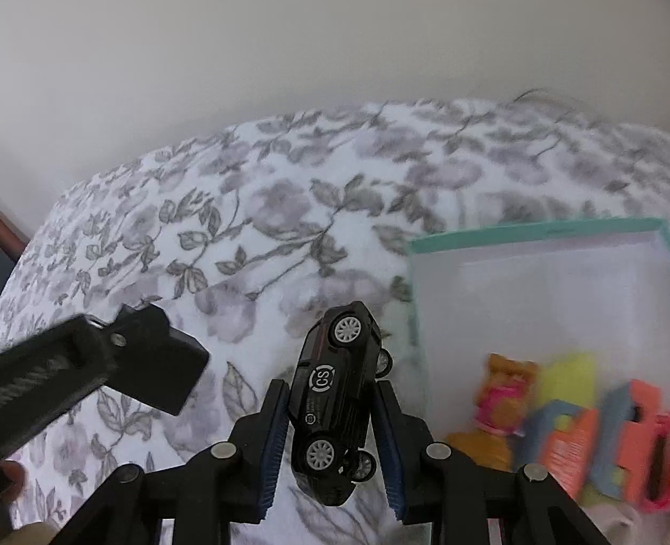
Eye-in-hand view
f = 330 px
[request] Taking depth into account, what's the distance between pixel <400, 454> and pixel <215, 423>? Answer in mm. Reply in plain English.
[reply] The distance separating pixel <400, 454> and pixel <215, 423> is roughly 170 millimetres.
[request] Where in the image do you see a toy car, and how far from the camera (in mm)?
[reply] <340, 396>, 102 millimetres
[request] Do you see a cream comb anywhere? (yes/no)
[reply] no
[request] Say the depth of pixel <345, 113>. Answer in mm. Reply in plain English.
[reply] As far as I can tell, pixel <345, 113> is 381 millimetres from the camera.
